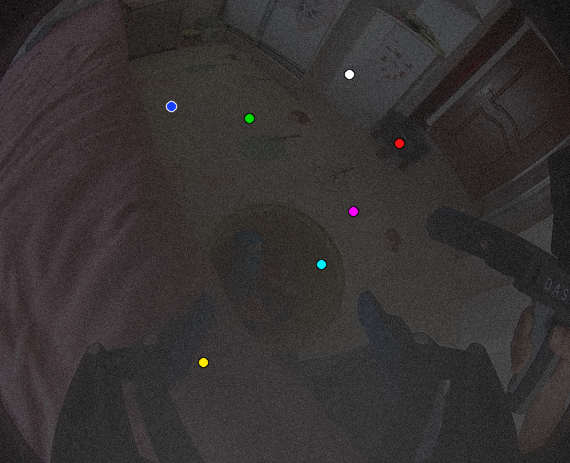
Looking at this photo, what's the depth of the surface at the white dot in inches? 37.7 in, roughly.
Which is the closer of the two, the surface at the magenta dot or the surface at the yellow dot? That's the surface at the yellow dot.
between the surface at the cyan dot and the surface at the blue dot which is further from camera My answer is the surface at the blue dot.
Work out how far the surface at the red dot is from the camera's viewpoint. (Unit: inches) It's 39.3 in away.
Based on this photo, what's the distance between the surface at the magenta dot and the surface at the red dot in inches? Just about 21.0 in.
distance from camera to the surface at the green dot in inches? The surface at the green dot sits about 35.0 in away.
